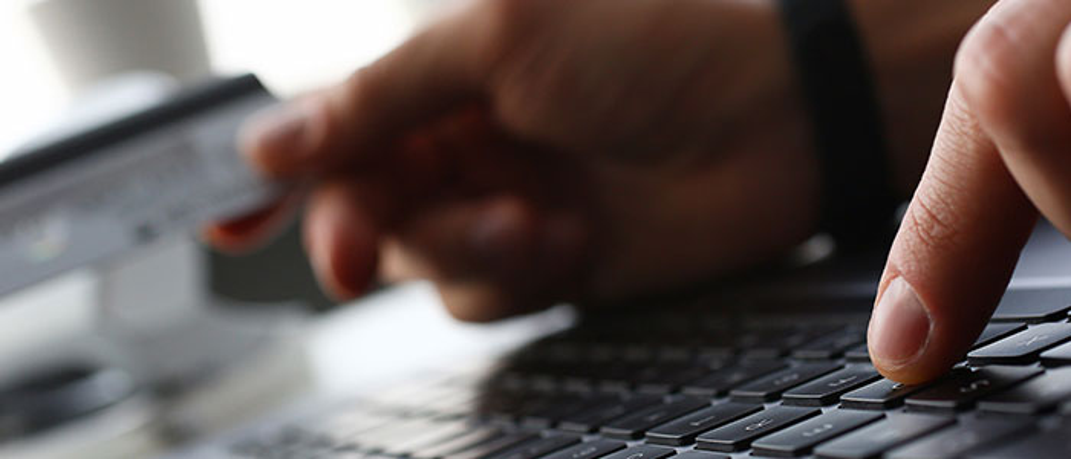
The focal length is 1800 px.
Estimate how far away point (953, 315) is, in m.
0.228
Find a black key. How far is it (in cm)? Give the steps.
Position in the image: (969, 387)
Endpoints: (908, 406), (1041, 371)
Size in the image = √((1041 - 908)² + (406 - 371)²) = 138 px
Physical size ≈ 1.7 cm
Distance from the camera = focal length · physical size / size in the image = 1800 · 1.7 / 138 = 22.2 cm
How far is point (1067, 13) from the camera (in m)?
0.203
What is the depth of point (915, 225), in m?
0.232
